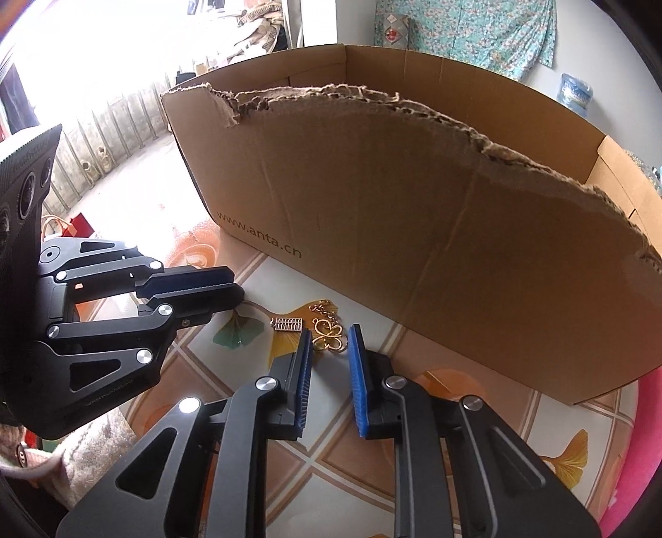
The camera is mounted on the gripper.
Does the camera see the table seen at column 329, row 407 at a greater distance than the torn box seen at column 413, row 232?
A. No
B. Yes

B

Does the camera see the gold charm seen at column 329, row 333 at a greater distance than the surface at column 361, row 489?
A. No
B. Yes

B

Does the camera see the surface at column 200, row 208 at a greater distance than the surface at column 137, row 162?
A. No
B. Yes

A

